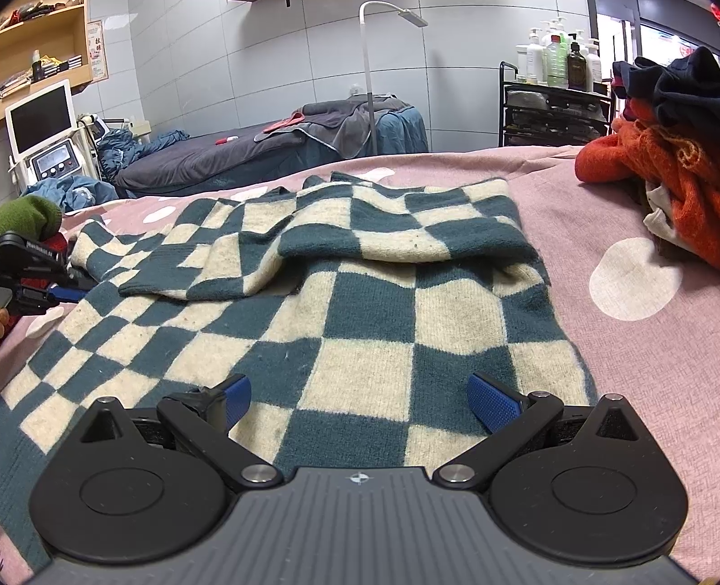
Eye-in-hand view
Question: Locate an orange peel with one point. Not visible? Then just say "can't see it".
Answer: can't see it

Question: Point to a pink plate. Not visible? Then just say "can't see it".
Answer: can't see it

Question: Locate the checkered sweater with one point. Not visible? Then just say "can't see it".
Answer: (342, 288)

